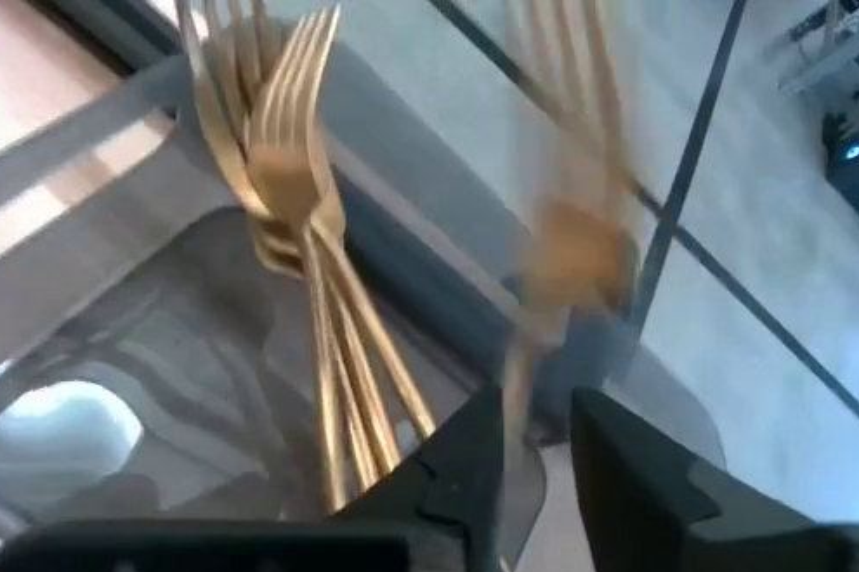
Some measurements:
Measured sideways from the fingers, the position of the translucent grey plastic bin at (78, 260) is 5.4 inches to the left.
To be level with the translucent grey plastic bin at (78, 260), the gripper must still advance 2.9 inches.
